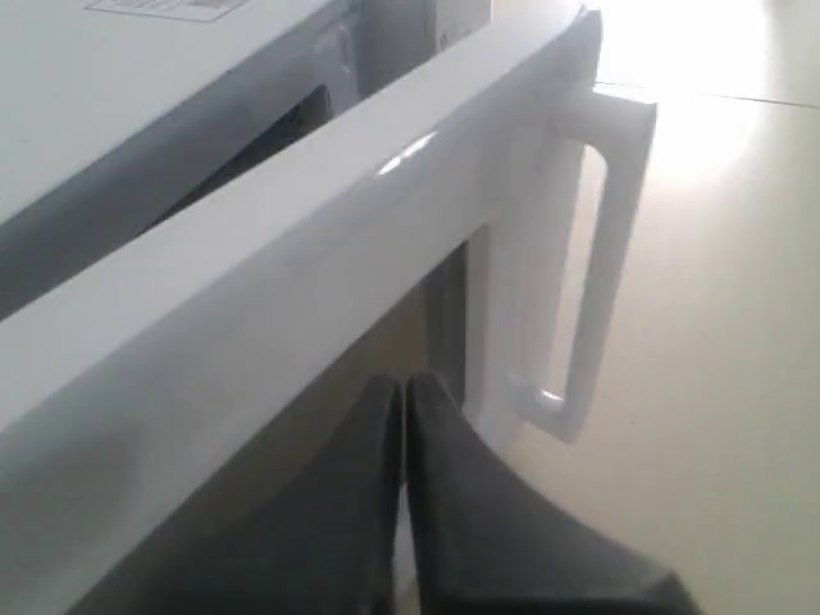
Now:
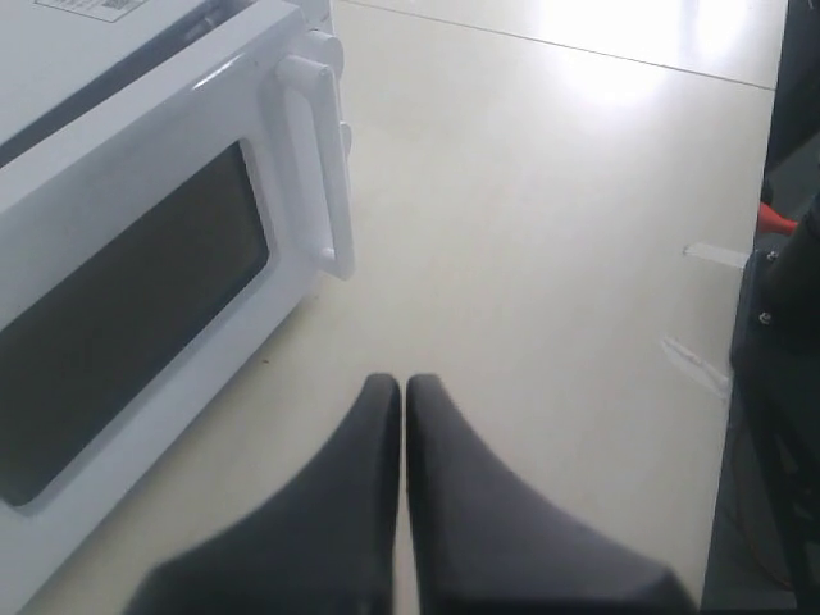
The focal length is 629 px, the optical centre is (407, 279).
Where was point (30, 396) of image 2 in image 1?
out of view
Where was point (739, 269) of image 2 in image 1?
out of view
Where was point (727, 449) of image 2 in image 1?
out of view
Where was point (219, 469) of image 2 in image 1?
out of view
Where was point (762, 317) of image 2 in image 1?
out of view
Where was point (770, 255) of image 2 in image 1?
out of view
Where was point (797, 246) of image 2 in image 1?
out of view
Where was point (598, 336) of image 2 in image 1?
out of view
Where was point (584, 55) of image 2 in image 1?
[727, 98]
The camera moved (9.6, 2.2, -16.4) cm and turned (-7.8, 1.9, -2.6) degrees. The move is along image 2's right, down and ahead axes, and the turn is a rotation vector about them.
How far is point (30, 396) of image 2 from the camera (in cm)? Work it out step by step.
Same point in image 1: out of view, so can't triangulate
Estimated depth ≈ 34.6 cm
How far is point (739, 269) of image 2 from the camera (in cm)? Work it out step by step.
Same point in image 1: out of view, so can't triangulate
Estimated depth ≈ 57.7 cm
